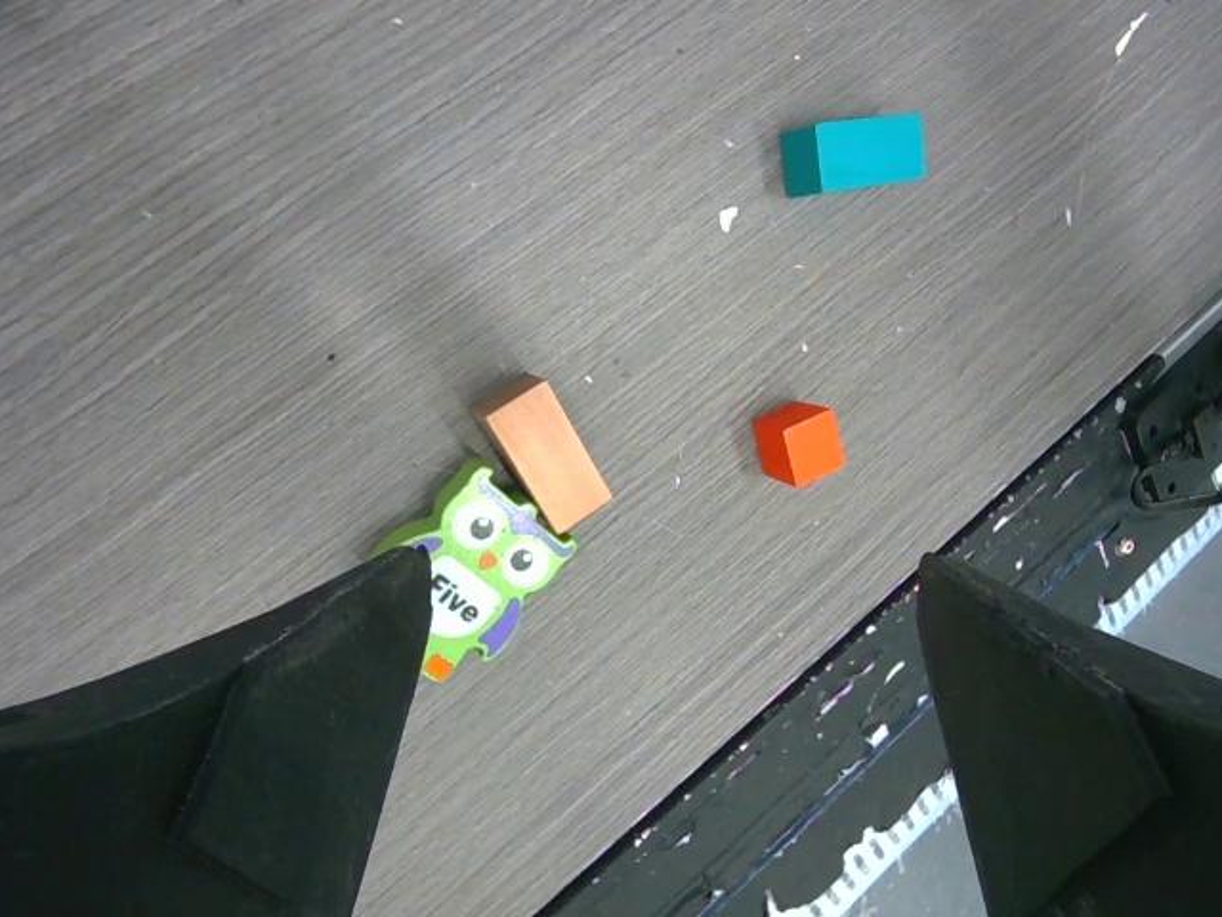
Q1. One person says the teal block at x=850, y=153 is left of the green owl in the camera view; another says right. Which word did the correct person use: right or left?
A1. Right.

Q2. Swinging the camera left or right would put the teal block at x=850, y=153 closer to the centre of view. Which is it?
A2. Right.

Q3. To move the view from the green owl over to the orange brick at x=795, y=430, should the frame pan right or left?
A3. Right.

